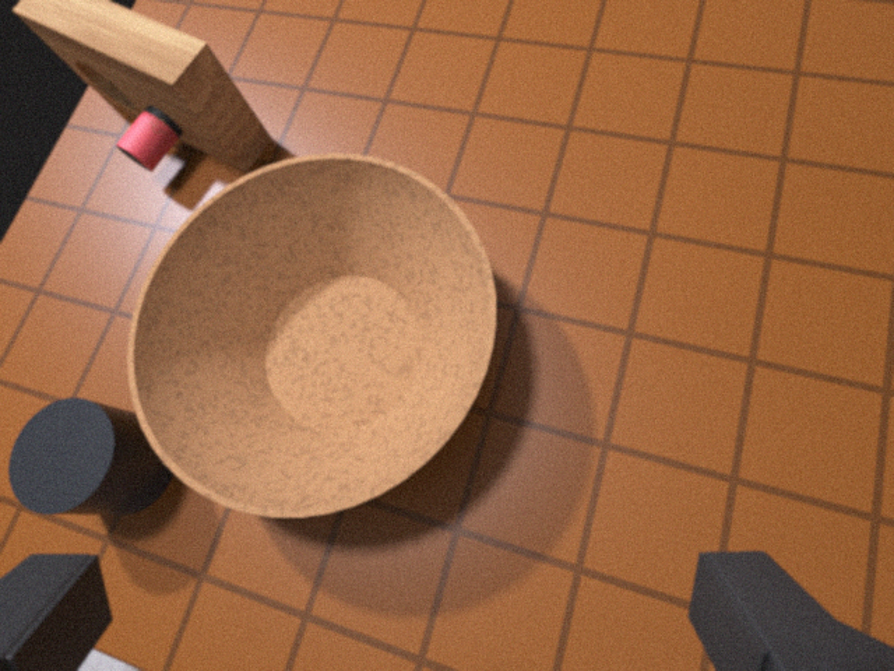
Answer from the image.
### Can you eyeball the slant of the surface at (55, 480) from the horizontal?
0°.

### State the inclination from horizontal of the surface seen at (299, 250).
48°.

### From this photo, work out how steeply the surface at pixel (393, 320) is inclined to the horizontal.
0°.

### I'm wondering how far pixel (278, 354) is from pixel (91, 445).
8 centimeters.

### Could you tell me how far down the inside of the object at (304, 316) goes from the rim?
4 centimeters.

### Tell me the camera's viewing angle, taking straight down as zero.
20°.

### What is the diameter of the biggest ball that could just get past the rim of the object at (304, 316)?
14 centimeters.

